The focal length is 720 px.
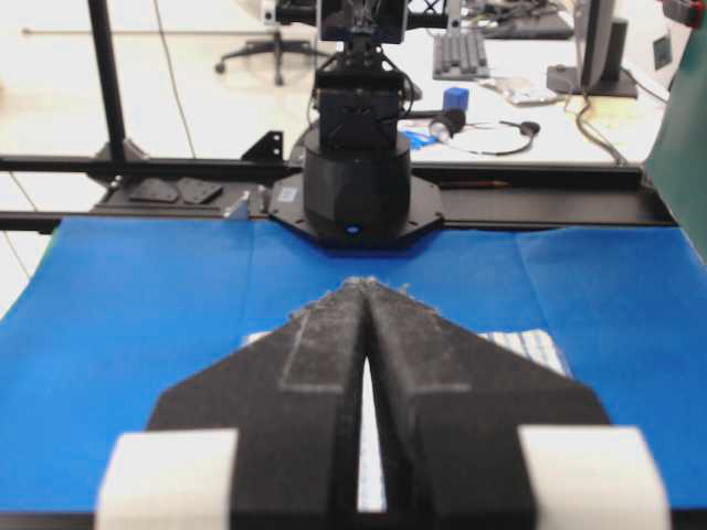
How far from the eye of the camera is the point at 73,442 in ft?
1.693

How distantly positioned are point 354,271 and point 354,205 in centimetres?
7.0

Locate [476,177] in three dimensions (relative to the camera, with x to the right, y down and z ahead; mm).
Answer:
(161, -124, 905)

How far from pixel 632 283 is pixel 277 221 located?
374 millimetres

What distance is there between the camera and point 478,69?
140.6cm

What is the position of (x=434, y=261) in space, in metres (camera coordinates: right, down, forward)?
(0.089, -0.015, 0.743)

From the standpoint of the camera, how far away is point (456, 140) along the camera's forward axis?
3.536 ft

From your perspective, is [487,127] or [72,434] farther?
[487,127]

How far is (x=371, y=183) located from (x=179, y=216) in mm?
237

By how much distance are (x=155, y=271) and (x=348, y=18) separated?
30.7cm

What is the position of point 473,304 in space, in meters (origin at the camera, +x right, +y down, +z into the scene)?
(0.117, 0.027, 0.674)

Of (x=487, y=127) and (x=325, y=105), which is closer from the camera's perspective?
(x=325, y=105)

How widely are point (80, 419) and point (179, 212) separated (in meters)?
0.343

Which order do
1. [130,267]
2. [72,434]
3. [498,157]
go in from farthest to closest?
1. [498,157]
2. [130,267]
3. [72,434]

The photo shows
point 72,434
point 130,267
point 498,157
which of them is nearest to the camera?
point 72,434

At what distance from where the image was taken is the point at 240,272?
720 millimetres

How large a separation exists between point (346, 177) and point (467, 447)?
2.161 ft

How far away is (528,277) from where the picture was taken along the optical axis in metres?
0.723

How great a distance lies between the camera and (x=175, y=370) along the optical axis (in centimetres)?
58.7

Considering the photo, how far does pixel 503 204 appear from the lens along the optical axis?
860mm

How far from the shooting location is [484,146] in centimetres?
106.2

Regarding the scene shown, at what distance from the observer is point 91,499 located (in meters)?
0.472

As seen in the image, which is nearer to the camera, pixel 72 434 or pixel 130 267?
pixel 72 434
